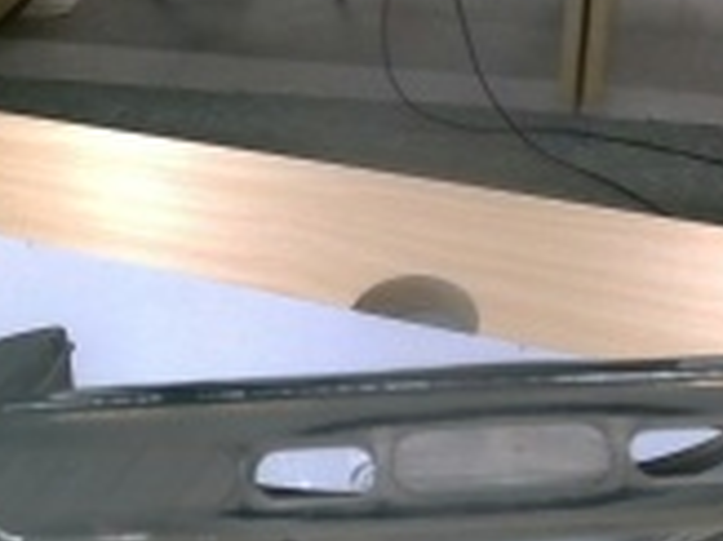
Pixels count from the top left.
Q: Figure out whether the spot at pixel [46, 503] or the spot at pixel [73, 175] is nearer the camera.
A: the spot at pixel [46, 503]
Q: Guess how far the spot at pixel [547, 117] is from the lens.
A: 62.2 in
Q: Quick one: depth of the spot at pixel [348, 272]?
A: 15.2 in
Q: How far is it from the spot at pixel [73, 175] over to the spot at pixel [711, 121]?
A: 51.3 in
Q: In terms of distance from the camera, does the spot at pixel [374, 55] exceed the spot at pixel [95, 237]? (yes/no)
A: yes
